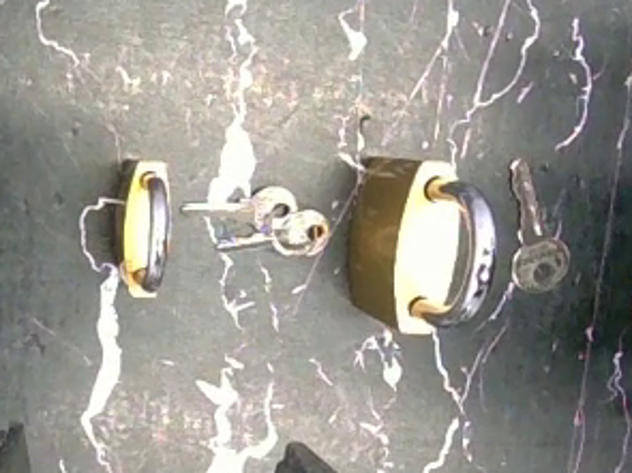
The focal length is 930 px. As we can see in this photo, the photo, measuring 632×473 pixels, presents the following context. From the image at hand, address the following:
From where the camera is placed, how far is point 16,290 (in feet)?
0.881

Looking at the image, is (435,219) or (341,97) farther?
(341,97)

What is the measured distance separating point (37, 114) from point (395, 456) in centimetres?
15.9

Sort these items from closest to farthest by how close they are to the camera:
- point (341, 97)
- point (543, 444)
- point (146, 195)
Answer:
point (146, 195) < point (341, 97) < point (543, 444)

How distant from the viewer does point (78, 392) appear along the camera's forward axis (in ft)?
0.910

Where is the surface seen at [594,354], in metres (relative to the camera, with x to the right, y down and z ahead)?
(0.091, 0.040, 0.326)

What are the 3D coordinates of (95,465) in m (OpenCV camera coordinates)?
(-0.069, 0.072, 0.281)

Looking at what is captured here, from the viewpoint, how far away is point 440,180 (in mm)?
259

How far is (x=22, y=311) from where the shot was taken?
0.270m

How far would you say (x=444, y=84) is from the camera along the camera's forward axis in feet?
0.986

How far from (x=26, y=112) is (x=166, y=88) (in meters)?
0.041

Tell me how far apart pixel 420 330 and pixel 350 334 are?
4.1 cm

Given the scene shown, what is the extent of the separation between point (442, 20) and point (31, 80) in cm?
12.5

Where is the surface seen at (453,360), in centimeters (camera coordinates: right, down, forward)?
(4.4, 4.1, 31.2)

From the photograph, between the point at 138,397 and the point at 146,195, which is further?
the point at 138,397

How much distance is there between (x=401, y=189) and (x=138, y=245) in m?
0.075

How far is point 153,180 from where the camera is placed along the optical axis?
0.244 meters

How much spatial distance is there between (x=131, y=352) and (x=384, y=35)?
12.3 cm

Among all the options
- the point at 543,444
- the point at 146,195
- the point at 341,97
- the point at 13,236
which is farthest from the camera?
the point at 543,444

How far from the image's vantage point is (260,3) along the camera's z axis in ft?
0.923

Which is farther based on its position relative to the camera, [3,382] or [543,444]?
[543,444]

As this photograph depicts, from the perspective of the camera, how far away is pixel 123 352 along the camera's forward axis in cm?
28.0

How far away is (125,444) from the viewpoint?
0.930 ft
